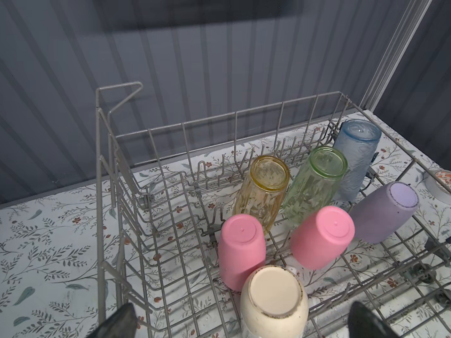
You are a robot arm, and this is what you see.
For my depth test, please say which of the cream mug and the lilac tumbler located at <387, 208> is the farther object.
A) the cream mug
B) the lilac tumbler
B)
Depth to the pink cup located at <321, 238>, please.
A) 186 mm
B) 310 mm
B)
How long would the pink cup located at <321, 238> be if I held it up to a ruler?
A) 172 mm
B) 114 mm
B)
